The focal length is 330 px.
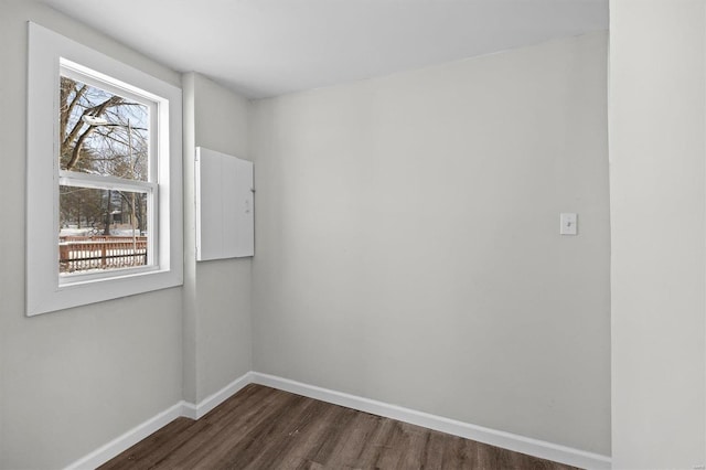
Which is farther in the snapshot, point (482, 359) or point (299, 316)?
point (299, 316)

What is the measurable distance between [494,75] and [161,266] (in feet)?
8.47

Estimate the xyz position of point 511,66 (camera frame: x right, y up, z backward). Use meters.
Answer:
(0.98, 1.04, -2.02)

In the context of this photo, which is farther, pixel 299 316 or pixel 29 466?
pixel 299 316

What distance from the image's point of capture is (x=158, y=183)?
2.29 metres

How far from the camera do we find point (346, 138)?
2494 mm

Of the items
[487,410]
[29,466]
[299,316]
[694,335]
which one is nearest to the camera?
[694,335]

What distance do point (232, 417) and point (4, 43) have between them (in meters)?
2.46

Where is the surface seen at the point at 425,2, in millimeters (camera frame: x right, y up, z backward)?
(355, 1141, -1602)

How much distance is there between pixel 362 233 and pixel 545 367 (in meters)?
1.44

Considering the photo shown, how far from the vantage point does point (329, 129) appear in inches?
101

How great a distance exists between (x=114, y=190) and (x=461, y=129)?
2248 mm

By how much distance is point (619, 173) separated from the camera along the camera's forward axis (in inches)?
20.0

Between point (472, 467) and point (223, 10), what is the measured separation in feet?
9.27

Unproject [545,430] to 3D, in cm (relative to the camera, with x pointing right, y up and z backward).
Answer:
(115, -117, -194)

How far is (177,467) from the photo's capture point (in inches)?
73.3

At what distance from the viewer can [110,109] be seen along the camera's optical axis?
79.9 inches

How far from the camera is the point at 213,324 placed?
8.20ft

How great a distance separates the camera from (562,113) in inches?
75.0

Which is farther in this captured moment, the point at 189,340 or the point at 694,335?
the point at 189,340

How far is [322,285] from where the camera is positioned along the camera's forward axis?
2.60 metres

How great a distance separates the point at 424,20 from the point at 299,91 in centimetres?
123

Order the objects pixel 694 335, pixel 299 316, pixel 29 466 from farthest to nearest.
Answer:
pixel 299 316, pixel 29 466, pixel 694 335
